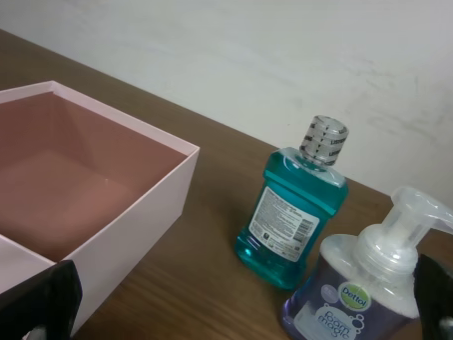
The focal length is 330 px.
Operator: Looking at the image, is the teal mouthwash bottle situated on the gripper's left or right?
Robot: right
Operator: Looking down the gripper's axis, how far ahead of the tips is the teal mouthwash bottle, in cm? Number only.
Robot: 17.2
